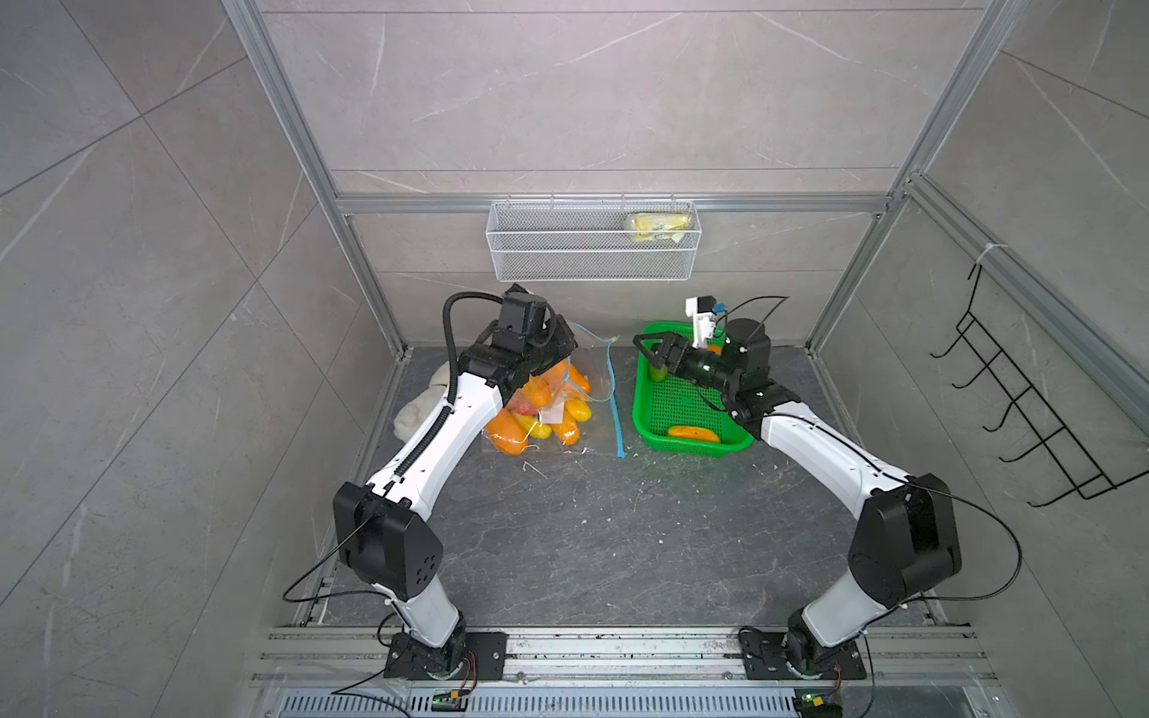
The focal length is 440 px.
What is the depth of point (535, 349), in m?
0.655
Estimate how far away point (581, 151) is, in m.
0.867
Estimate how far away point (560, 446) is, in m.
0.956
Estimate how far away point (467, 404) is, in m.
0.528
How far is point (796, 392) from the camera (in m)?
1.134
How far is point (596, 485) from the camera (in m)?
0.959
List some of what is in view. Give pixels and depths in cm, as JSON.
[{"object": "yellow packet in wire basket", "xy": [640, 221], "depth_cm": 87.1}]
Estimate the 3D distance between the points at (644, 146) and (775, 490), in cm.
77.1
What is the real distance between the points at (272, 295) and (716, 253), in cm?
92.3
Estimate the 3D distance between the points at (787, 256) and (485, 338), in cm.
80.5
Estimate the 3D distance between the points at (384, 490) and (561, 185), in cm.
72.3
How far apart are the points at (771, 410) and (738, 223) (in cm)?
55.2
